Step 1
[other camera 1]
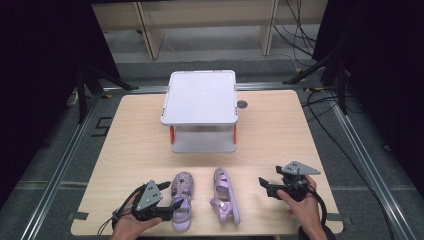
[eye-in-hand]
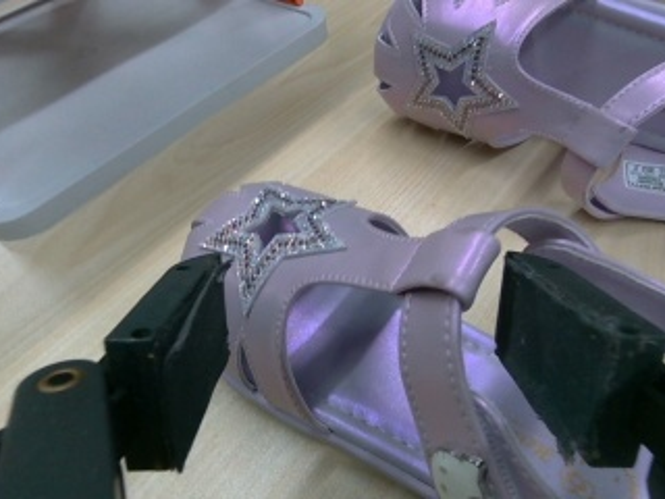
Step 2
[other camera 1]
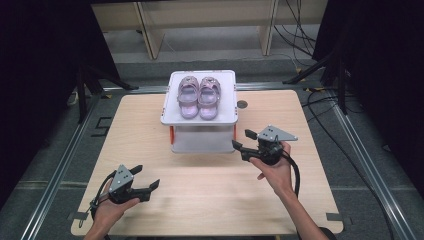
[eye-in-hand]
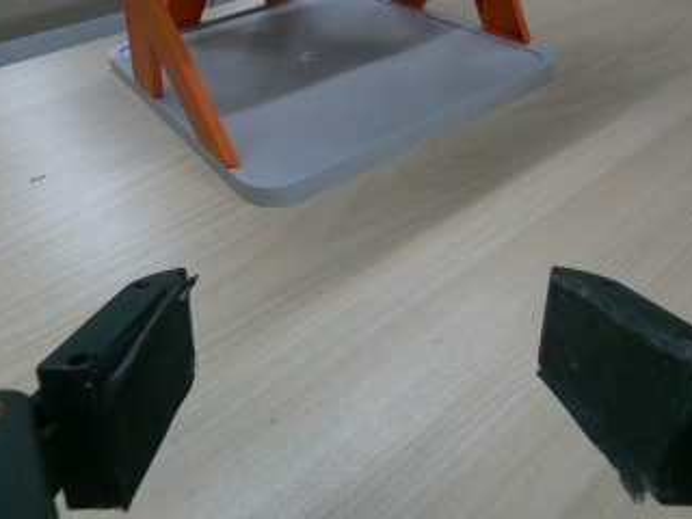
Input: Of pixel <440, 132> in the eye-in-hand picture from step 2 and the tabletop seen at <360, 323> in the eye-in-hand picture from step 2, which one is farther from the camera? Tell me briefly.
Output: Pixel <440, 132> in the eye-in-hand picture from step 2, it's more distant.
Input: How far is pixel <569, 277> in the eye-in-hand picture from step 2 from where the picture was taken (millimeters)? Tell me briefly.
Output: I'd estimate 92 mm.
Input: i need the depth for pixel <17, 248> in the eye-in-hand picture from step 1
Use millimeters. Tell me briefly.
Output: It's 207 mm away.
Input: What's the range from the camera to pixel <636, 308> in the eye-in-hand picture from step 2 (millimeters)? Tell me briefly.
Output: Depth: 80 mm.
